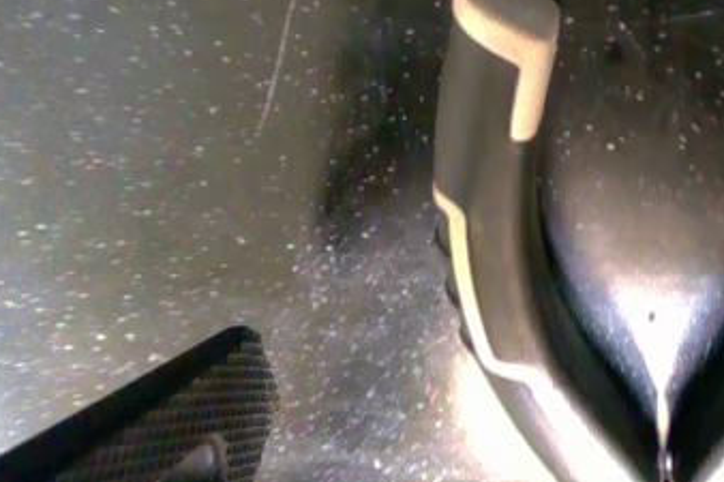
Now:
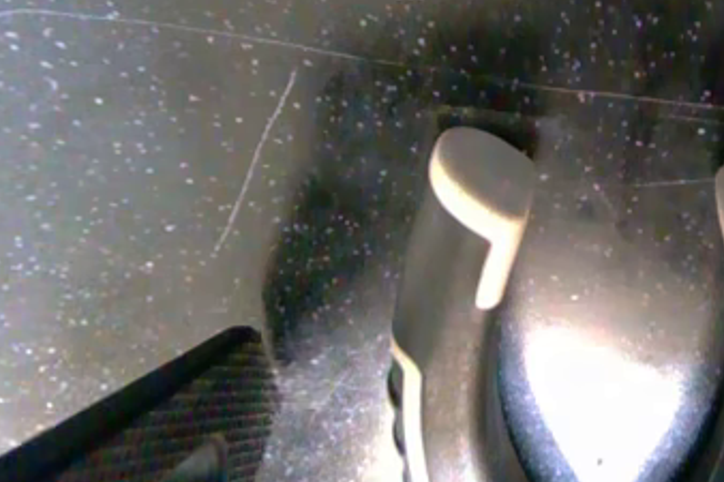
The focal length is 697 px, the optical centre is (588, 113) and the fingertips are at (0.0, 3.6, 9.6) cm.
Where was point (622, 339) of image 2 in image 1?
[662, 187]
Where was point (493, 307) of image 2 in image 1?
[529, 142]
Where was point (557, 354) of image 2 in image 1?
[600, 208]
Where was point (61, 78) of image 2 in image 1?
out of view
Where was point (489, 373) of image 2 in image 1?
[531, 215]
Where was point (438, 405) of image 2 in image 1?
[484, 248]
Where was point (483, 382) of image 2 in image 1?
[526, 224]
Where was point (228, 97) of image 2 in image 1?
out of view
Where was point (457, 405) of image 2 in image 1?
[503, 247]
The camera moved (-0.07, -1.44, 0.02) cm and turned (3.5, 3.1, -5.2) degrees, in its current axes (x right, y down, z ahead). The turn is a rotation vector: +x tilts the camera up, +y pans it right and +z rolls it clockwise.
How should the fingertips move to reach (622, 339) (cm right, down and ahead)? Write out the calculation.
Same point in image 1: (662, 187)
Lens distortion: small
Corrected for the turn = (662, 187) rotated by (-3.5, -3.1, 5.2) degrees = (616, 235)
Disparity in y = 235 − 339 = -104 px
Pixels from centre = 235 − 113 = 122 px
Depth = (focal length × move down − pixels from centre × move ahead) ÷ disparity = (697 × (-1.44) − 122 × 0.02) ÷ (-104) = (-1003.68 − 2.44) ÷ (-104) = -1006.12 ÷ (-104) = 9.7 cm
Right of the camera = (x − centre x) × depth ÷ focal length = (622 − 588) × 9.7 ÷ 697 = 0.5 cm
Down from the camera = (y − centre y) × depth ÷ focal length = (339 − 113) × 9.7 ÷ 697 = 3.1 cm
From the fingertips = (right, down, depth) − fingertips = (0.5, 3.1, 9.7) − (0.0, 3.6, 9.6) = (0.5, -0.5, 0.1) cm
Between the fingers? yes
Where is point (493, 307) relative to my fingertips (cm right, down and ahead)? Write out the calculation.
Same point in image 1: (529, 142)
Lens distortion: small
Corrected for the turn = (529, 142) rotated by (-3.5, -3.1, 5.2) degrees = (486, 178)
Disparity in y = 178 − 307 = -129 px
Pixels from centre = 178 − 113 = 65 px
Depth = (focal length × move down − pixels from centre × move ahead) ÷ disparity = (697 × (-1.44) − 65 × 0.02) ÷ (-129) = (-1003.68 − 1.3) ÷ (-129) = -1004.98 ÷ (-129) = 7.8 cm
Right of the camera = (x − centre x) × depth ÷ focal length = (493 − 588) × 7.8 ÷ 697 = -1.1 cm
Down from the camera = (y − centre y) × depth ÷ focal length = (307 − 113) × 7.8 ÷ 697 = 2.2 cm
From the fingertips = (right, down, depth) − fingertips = (-1.1, 2.2, 7.8) − (0.0, 3.6, 9.6) = (-1.1, -1.4, -1.8) cm
Between the fingers? no
